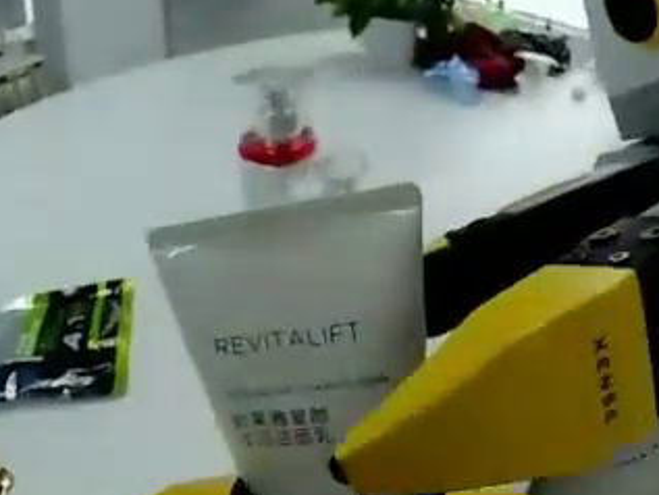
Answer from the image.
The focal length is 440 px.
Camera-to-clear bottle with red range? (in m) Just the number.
0.229
